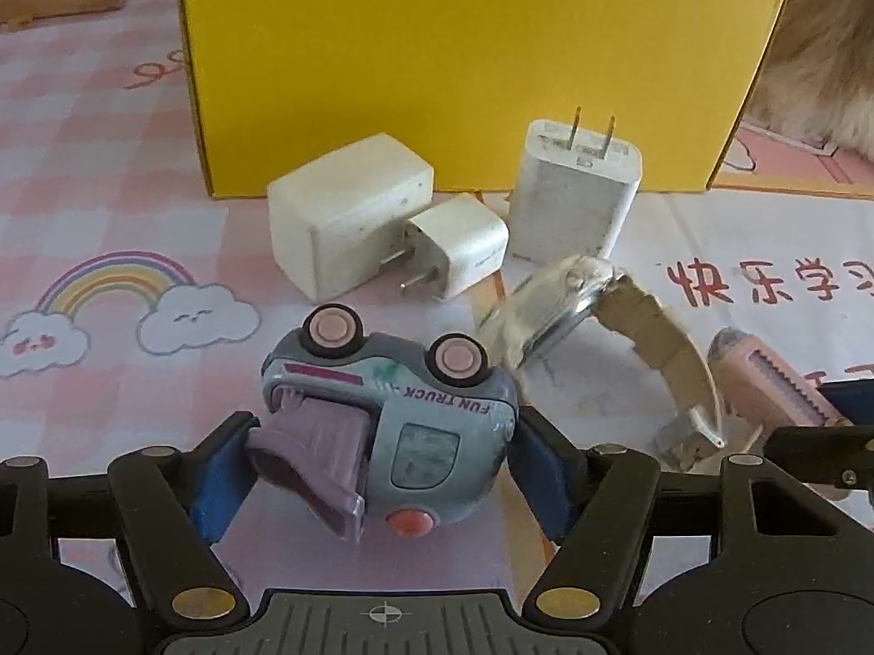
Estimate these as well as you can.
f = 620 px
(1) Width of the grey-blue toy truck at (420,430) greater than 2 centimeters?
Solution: yes
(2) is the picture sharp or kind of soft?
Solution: it's a bit soft and grainy, but the main objects are still easy to make out.
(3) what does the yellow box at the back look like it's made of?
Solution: cardboard, by the look of it
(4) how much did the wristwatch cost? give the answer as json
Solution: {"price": null, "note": "can't tell from the photo"}
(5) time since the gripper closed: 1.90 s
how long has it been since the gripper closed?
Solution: 1.90 s
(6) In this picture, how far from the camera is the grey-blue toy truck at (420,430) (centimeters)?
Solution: About 12.3 centimeters from the camera.
